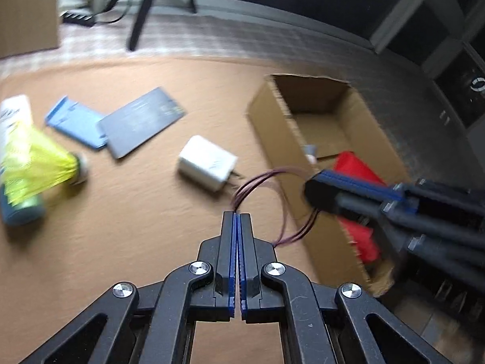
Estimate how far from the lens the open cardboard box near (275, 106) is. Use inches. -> It's about 9.6in away.
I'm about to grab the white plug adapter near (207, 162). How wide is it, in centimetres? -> About 5.0cm, judging by the image.
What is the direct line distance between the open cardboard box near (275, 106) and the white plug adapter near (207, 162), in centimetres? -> My estimate is 9.1cm.
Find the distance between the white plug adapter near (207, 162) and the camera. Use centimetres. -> Close to 21.8cm.
